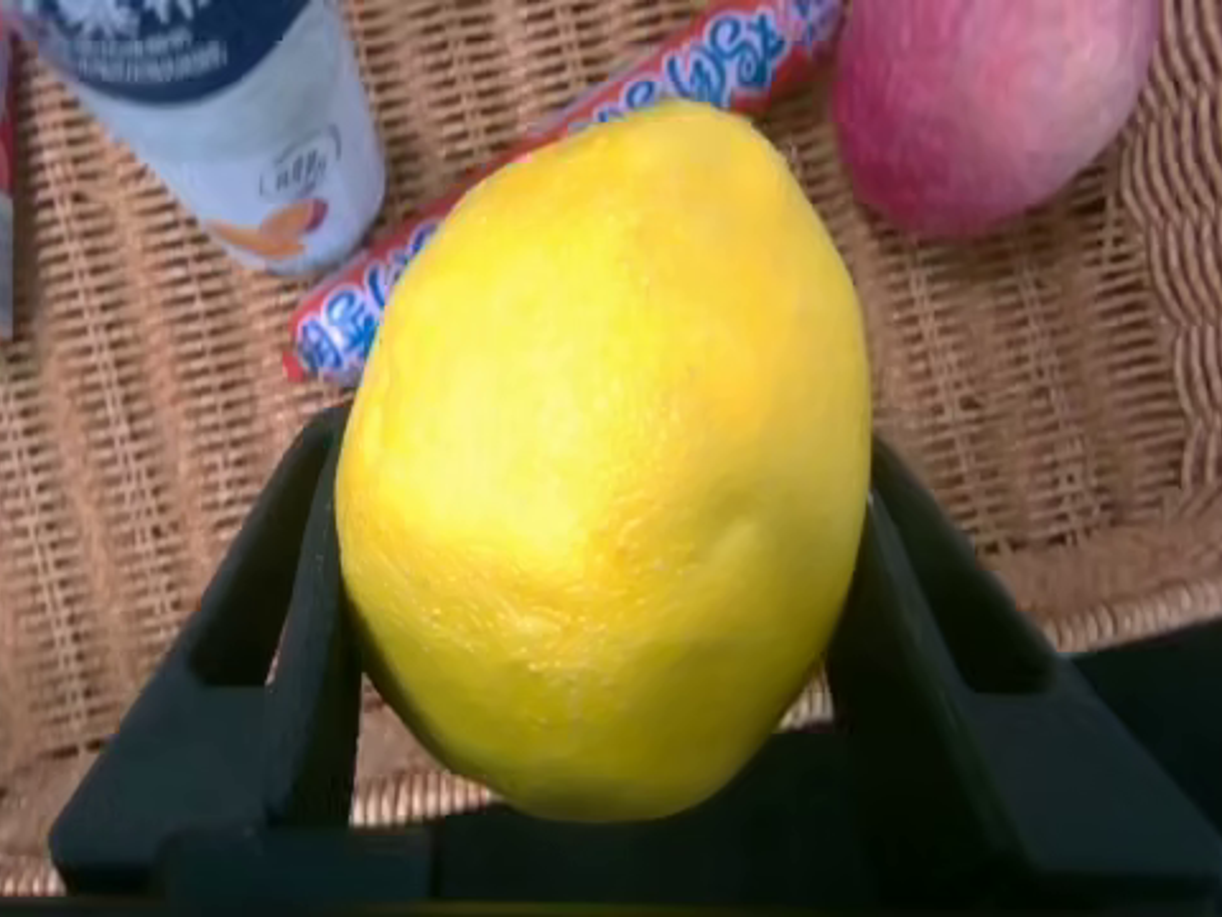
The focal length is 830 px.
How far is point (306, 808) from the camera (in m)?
0.082
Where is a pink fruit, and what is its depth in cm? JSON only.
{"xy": [986, 103], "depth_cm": 17.7}
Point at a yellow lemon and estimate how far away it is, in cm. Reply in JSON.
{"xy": [602, 459], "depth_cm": 7.8}
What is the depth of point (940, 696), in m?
0.085
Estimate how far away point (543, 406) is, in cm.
8.0
